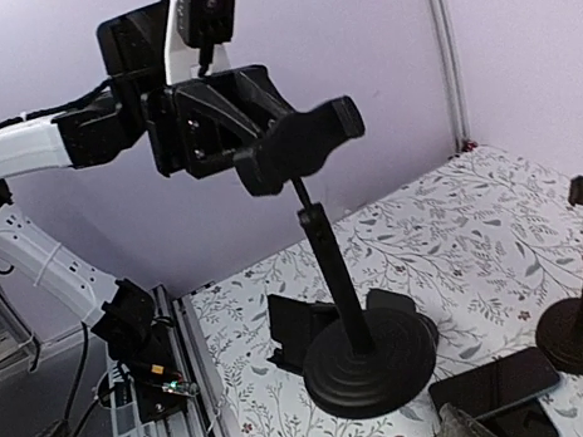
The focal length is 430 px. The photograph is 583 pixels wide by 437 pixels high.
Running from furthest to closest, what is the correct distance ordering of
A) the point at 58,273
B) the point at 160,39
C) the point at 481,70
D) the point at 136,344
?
1. the point at 481,70
2. the point at 136,344
3. the point at 58,273
4. the point at 160,39

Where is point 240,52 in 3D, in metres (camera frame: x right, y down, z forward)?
(-0.084, -0.286, 0.694)

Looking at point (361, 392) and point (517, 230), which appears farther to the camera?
point (517, 230)

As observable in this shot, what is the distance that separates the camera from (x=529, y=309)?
1.626 feet

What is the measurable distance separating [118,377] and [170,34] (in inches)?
21.35

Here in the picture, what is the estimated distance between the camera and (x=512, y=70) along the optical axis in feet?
2.350

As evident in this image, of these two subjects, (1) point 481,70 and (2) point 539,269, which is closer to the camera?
(2) point 539,269

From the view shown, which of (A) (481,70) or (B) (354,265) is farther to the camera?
(A) (481,70)

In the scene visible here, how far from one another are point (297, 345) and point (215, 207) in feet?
1.148

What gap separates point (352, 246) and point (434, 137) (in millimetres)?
370

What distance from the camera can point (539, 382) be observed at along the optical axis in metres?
0.394

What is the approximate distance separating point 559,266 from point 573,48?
354 mm

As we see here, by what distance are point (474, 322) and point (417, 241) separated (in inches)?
7.82

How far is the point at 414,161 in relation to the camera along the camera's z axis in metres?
0.923

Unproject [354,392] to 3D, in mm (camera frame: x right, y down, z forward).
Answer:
(49, 130, 302)

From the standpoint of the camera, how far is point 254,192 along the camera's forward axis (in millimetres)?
227

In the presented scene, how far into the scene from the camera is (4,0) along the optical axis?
0.495m

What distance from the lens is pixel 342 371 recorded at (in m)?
0.320

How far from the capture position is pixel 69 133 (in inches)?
13.99

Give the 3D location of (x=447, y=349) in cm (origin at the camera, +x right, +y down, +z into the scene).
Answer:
(19.6, 16.1, 49.2)

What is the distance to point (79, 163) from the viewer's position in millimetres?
371

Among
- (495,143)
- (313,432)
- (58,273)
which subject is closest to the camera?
(313,432)

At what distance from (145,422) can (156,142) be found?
1.351 ft
